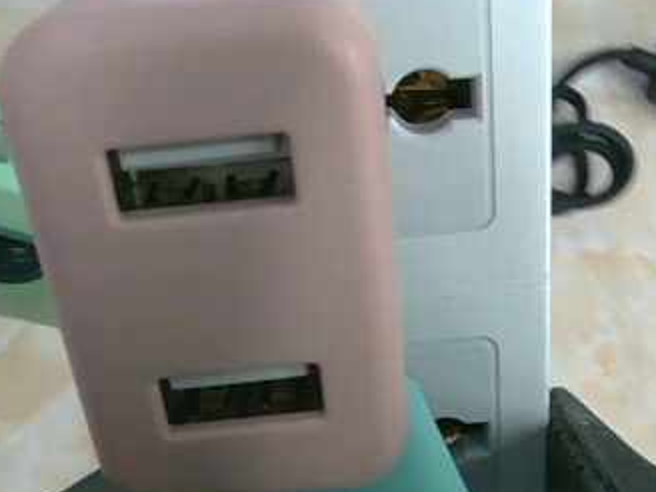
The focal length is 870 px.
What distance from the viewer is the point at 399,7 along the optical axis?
102 millimetres

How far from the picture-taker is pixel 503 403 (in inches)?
4.96

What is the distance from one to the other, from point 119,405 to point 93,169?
0.070 feet

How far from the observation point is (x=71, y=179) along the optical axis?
0.067 metres

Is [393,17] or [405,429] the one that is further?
[393,17]

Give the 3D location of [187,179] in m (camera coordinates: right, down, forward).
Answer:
(-0.011, -0.005, 0.068)

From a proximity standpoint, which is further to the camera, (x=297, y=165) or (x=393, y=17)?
(x=393, y=17)

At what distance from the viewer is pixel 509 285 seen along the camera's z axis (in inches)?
4.65

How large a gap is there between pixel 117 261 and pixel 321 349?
0.018 m

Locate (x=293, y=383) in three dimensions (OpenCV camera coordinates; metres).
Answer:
(-0.003, 0.012, 0.078)

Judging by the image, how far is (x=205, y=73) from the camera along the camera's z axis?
0.214ft

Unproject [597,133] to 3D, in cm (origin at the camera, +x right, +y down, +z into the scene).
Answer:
(12.5, -5.2, 39.7)

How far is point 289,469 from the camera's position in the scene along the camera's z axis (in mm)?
79

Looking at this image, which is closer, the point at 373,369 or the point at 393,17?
the point at 373,369

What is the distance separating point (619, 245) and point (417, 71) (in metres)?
0.346

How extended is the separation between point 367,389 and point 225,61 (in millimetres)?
30

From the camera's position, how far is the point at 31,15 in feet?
1.072

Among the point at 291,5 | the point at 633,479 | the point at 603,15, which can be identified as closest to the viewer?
the point at 291,5

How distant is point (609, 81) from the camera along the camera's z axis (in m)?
0.447

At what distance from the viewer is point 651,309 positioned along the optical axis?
0.422m

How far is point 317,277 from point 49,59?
0.026 meters

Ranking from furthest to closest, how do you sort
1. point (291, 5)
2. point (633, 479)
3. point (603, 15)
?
point (603, 15) → point (633, 479) → point (291, 5)
